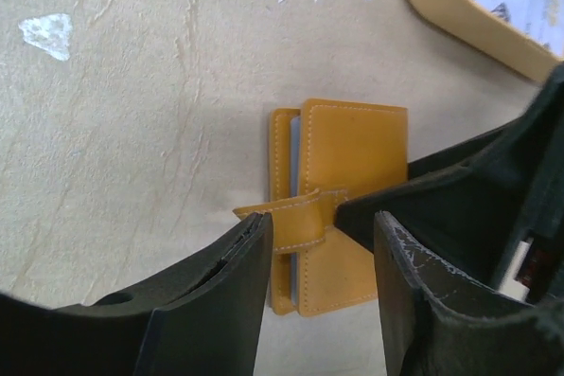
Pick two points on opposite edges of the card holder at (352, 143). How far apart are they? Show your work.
Actual size: about 10.8 cm
Opposite edges: (290, 311), (343, 102)
Apparent size = sqrt((343 - 290)^2 + (311 - 102)^2) = 216 px
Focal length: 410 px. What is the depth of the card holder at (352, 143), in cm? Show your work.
Depth = focal length * actual size / apparent size = 410 * 10.8 / 216 = 20.5 cm
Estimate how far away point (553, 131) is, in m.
0.121
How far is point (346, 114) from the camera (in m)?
0.199
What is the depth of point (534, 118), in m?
0.118
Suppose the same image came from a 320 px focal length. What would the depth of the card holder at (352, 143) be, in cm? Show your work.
Depth = focal length * actual size / apparent size = 320 * 10.8 / 216 = 16.0 cm
